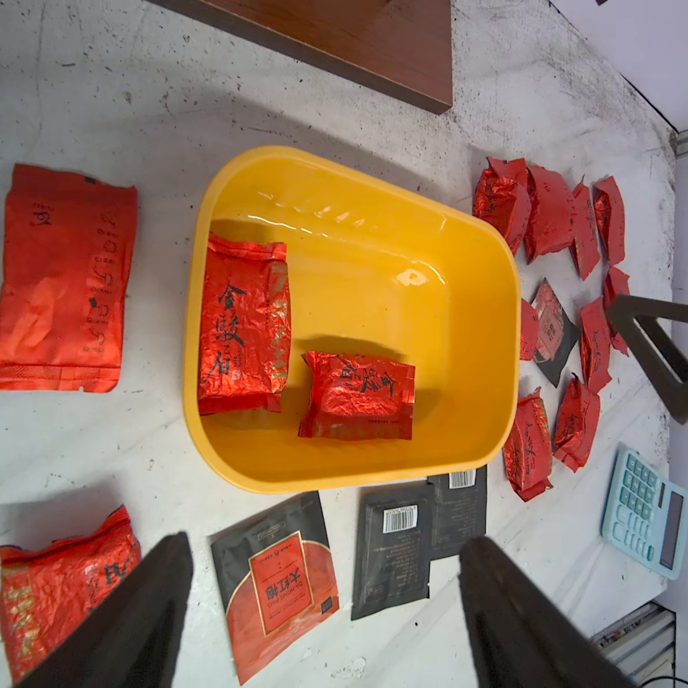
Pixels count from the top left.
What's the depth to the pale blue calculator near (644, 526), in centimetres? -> 52.2 centimetres
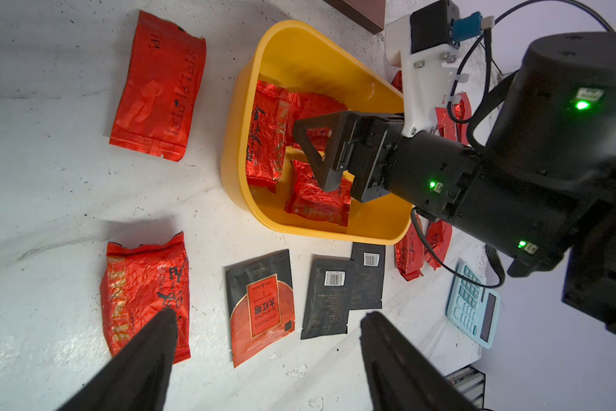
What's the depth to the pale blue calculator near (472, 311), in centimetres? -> 53.8 centimetres
